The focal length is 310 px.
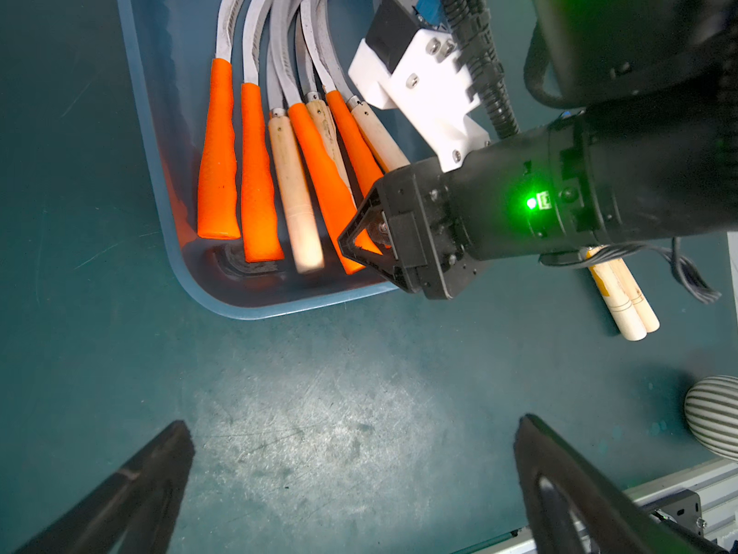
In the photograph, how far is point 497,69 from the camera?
154 mm

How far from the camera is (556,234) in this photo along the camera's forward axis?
13.8 centimetres

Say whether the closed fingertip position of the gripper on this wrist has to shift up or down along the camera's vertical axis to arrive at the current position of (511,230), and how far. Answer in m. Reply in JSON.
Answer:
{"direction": "up", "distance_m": 0.069}

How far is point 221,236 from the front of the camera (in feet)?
0.797

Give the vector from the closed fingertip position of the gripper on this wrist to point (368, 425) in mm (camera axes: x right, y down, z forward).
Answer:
(6, 87, 211)

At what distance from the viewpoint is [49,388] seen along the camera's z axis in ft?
0.694

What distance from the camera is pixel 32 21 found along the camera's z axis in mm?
213

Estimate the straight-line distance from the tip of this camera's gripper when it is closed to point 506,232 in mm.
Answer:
114

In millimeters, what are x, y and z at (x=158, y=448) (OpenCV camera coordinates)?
(-54, 41, 75)

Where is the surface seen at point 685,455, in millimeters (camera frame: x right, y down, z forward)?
(450, 238, 488)

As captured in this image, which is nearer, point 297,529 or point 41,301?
point 41,301

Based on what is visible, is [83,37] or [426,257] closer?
[426,257]

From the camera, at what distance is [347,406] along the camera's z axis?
29.9cm

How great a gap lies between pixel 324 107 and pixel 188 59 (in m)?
0.122

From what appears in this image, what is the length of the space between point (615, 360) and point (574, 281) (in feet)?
0.392

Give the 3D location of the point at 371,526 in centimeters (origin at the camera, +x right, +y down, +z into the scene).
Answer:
(0.1, 22.5, 30.4)

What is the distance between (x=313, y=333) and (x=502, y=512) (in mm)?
289

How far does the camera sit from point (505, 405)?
37.1 centimetres

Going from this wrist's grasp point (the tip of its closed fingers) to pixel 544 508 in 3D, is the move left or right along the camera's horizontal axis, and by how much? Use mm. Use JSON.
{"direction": "right", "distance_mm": 55}

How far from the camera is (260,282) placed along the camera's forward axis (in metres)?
0.265

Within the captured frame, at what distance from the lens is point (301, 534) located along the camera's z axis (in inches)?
10.97

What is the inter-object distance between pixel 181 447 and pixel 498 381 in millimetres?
353

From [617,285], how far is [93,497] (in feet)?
1.625

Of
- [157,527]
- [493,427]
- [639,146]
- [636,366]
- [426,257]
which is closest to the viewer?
[157,527]

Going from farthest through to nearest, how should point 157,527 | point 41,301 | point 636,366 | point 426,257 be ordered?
1. point 636,366
2. point 41,301
3. point 426,257
4. point 157,527

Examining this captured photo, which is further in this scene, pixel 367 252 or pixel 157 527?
pixel 367 252

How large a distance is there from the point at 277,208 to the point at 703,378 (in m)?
0.660
